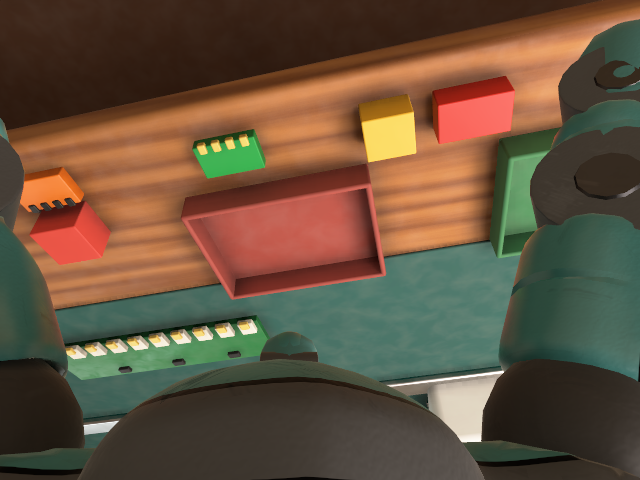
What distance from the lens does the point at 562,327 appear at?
0.199ft

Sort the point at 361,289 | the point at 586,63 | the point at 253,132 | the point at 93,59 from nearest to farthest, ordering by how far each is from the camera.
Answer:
1. the point at 586,63
2. the point at 253,132
3. the point at 361,289
4. the point at 93,59

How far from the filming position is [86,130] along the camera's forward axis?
570 millimetres

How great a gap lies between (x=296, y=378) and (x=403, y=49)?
55.8cm

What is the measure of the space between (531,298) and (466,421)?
1065mm

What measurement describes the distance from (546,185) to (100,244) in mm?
688

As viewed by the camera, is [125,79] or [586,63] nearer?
[586,63]

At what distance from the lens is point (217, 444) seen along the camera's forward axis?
3.0 centimetres

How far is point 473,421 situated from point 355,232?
0.58 meters

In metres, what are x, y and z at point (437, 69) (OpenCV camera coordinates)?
(0.133, -0.193, 0.524)

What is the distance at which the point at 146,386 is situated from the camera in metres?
1.08

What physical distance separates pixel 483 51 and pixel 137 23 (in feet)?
3.33

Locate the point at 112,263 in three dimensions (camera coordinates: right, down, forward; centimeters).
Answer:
(-33.9, 3.8, 75.5)

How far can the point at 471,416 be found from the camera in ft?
3.34

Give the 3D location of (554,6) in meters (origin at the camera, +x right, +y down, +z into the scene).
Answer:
(0.613, -0.611, 1.209)

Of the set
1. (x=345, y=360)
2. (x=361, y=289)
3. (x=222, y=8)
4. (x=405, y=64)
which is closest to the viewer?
(x=405, y=64)

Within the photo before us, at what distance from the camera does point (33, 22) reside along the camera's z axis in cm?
119.0

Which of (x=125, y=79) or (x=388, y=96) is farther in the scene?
(x=125, y=79)

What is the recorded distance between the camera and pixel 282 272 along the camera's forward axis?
2.540 feet

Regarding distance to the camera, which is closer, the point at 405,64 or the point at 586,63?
the point at 586,63

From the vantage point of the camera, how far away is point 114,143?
58.1 centimetres

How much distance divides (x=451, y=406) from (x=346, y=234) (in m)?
0.57

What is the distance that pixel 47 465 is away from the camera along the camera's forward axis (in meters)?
0.05
